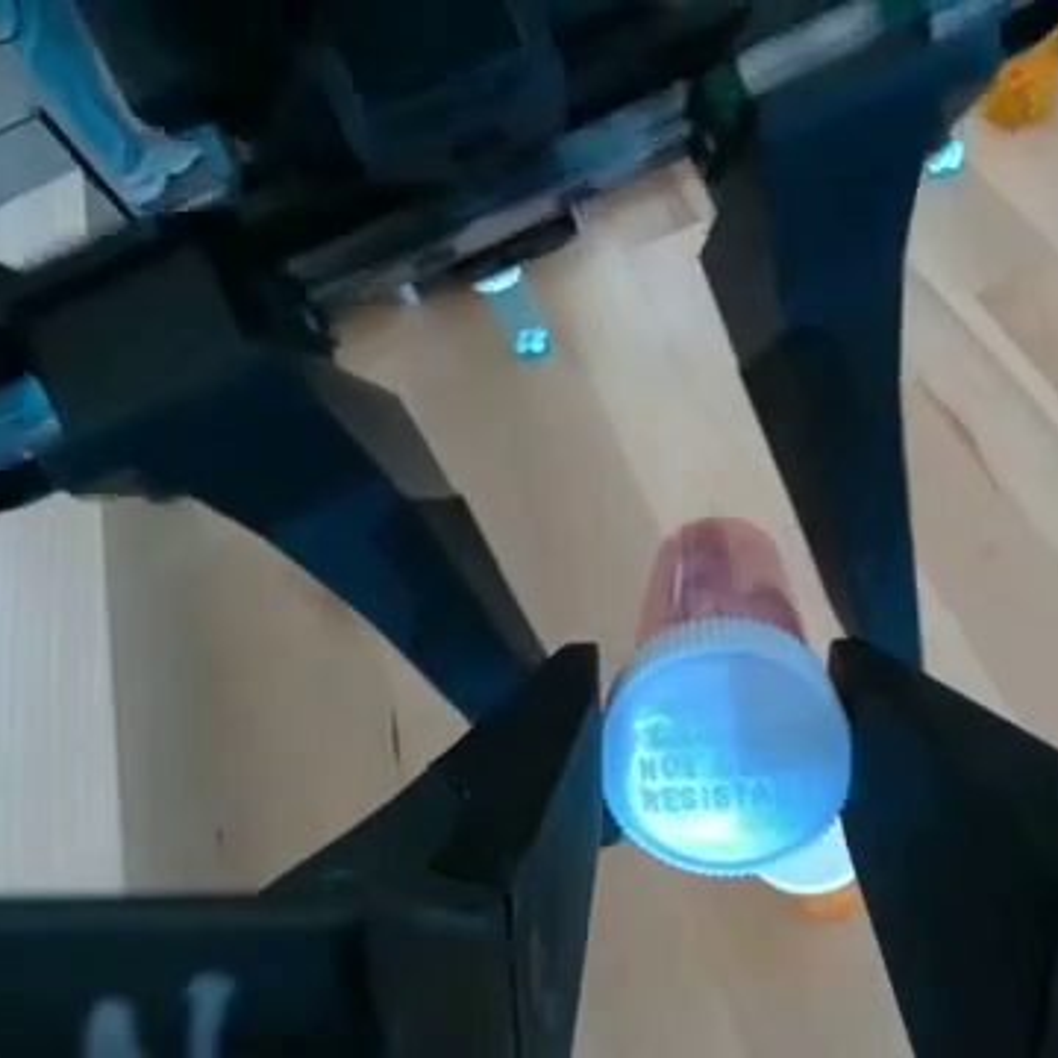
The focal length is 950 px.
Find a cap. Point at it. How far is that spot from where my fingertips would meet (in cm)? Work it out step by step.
Where the fingertips would meet: at (722, 685), depth: about 10.9 cm
Cap: at (724, 724), depth: about 10.2 cm
Forward = object depth - fingertip depth = 10.2 - 10.9 = -0.7 cm
Right of the fingertips: about 0.0 cm
Down from the fingertips: about 0.3 cm
Straight-line distance = sqrt(forward^2 + right^2 + down^2) = sqrt((-0.7)^2 + 0.0^2 + 0.3^2) = 0.8 cm
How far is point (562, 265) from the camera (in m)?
0.57
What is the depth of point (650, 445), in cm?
47.9
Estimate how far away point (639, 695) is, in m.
0.10
